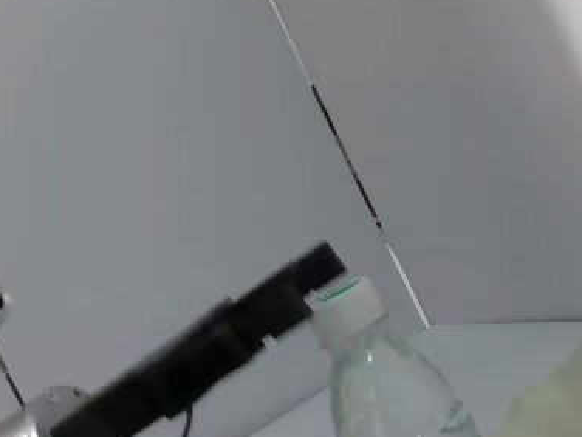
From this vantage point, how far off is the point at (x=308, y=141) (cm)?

97.5

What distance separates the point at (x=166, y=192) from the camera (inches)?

36.0

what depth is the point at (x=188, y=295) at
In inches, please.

36.1

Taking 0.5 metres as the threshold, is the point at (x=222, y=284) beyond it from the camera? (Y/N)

Y

